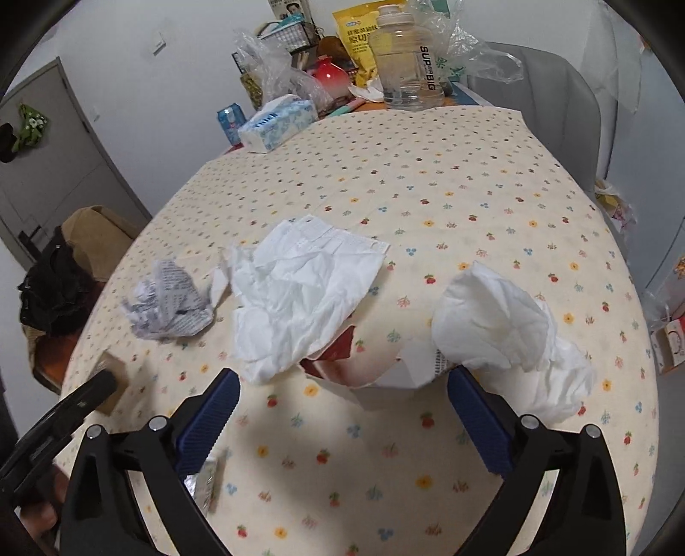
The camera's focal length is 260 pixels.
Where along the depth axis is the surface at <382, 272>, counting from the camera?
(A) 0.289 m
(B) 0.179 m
(B)
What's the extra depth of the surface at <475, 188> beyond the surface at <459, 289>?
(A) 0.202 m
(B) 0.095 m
(B)
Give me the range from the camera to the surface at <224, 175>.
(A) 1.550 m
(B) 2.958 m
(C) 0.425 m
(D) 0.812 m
(C)
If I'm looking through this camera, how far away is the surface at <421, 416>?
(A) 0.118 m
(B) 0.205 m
(A)
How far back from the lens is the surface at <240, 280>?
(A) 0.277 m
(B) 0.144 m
(B)
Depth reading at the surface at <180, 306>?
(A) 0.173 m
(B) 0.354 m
(A)
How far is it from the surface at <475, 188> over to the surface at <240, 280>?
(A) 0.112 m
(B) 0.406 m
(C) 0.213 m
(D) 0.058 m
(C)
